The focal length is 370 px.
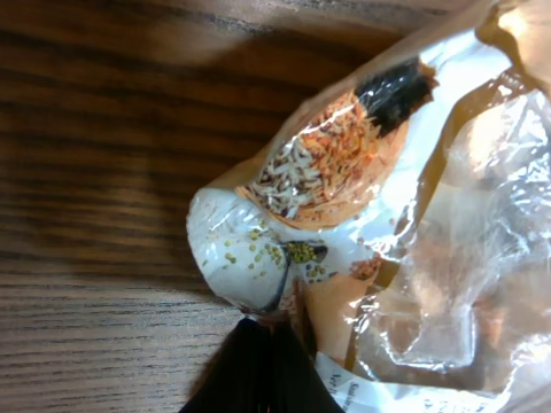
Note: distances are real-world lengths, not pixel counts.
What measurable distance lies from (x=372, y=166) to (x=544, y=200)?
0.204ft

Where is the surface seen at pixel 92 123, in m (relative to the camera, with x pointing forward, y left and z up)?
(0.074, 0.037, 0.017)

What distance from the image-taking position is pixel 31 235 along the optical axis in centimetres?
8.0

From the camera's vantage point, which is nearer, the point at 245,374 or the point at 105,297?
the point at 245,374

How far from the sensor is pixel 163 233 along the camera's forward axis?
8.9cm

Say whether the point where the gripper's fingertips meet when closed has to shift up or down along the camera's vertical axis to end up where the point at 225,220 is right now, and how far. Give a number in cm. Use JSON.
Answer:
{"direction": "up", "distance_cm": 3.1}

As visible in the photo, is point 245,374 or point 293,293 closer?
point 245,374

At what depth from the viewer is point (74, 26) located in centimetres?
6.7

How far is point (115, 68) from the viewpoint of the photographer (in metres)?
0.071

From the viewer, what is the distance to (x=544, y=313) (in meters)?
0.125

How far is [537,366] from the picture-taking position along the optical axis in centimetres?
12.9

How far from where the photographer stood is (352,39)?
82mm

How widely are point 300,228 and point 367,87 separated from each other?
1.31 inches

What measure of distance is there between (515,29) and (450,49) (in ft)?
0.060

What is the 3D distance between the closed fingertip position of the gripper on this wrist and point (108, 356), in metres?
0.042

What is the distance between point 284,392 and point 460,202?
0.072 m

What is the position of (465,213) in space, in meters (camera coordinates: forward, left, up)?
(0.104, -0.052, -0.002)

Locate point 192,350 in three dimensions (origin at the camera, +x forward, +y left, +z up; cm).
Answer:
(10.6, 2.4, -4.1)

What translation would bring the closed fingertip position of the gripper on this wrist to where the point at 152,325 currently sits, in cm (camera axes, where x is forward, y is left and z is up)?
(0.4, 2.9, 0.2)

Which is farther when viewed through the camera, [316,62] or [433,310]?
[433,310]

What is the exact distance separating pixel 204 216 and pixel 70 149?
31 mm

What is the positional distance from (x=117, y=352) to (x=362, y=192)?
7.7cm

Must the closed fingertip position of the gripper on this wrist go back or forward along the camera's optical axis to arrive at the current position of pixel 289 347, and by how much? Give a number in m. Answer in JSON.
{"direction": "back", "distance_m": 0.019}

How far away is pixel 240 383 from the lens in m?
0.062

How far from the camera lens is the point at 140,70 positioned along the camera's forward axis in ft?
0.239
